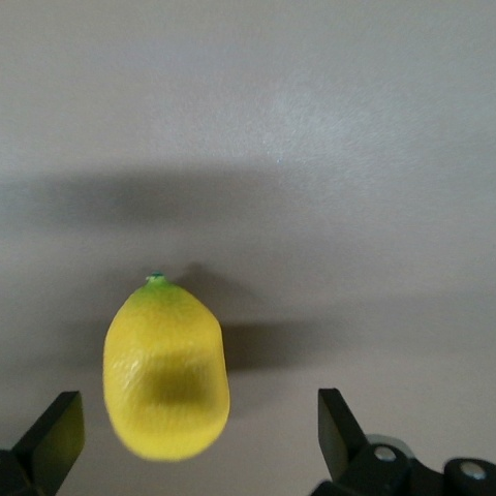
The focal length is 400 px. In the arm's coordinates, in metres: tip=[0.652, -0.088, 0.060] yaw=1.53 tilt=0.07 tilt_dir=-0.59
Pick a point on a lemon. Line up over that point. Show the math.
Lemon: at (166, 372)
Going straight down, the gripper lands at: (205, 370)
Gap right in the picture ≈ -0.017 m
Gap up in the picture ≈ 0.002 m
Picture right, in the arm's axes = (cos(yaw), sin(yaw)) = (cos(1.53), sin(1.53)) = (0.041, 0.999)
Picture up, in the arm's axes = (-sin(yaw), cos(yaw)) = (-0.999, 0.041)
Move = gap right × picture right + gap up × picture up = -0.017 × (0.041, 0.999) + 0.002 × (-0.999, 0.041) = (-0.003, -0.017) m
Target = tip + move = (0.652, -0.088) + (-0.003, -0.017) = (0.649, -0.105) m
Distance to move = √((-0.003)² + (-0.017)²) = 0.017 m
Lined up before the move (within 0.02 m)? 0.017 < 0.02, so yes
